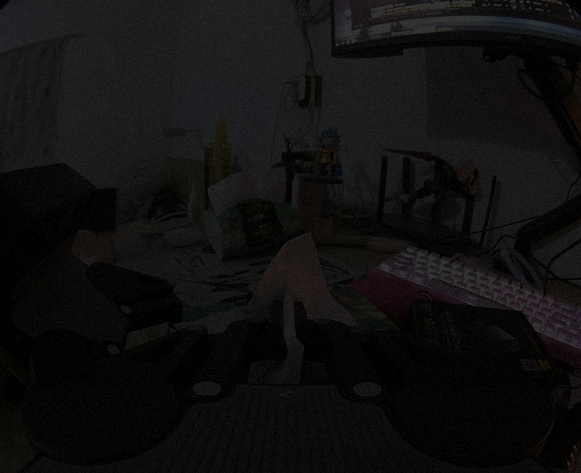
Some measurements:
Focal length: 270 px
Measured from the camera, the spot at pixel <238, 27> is 96 cm away.
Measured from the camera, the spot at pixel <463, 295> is 25 cm away.
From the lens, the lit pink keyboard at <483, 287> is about 26 cm away.
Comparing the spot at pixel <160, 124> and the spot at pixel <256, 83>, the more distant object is the spot at pixel <160, 124>.
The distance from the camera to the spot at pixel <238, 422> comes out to 4 cm.
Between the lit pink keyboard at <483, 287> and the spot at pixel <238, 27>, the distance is 135 cm.
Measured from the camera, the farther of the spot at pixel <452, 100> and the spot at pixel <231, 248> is the spot at pixel <452, 100>.
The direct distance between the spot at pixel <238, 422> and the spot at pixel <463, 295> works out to 28 cm.
